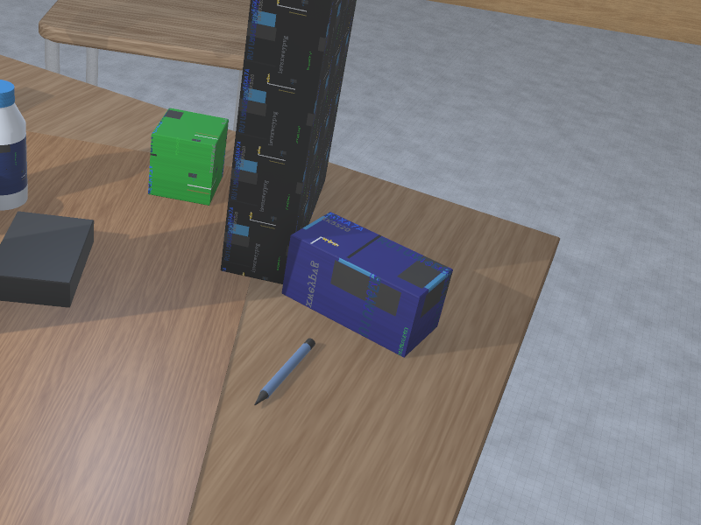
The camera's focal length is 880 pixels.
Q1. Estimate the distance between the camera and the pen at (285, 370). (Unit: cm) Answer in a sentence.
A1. The range from the camera to the pen at (285, 370) is 64.4 cm.

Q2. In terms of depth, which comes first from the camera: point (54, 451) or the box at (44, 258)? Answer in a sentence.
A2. Of point (54, 451) and the box at (44, 258), the camera is closer to point (54, 451).

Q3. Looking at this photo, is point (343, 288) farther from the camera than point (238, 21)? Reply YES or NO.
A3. NO.

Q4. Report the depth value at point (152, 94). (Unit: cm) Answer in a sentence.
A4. From where the picture was taken, point (152, 94) is about 264.3 cm away.

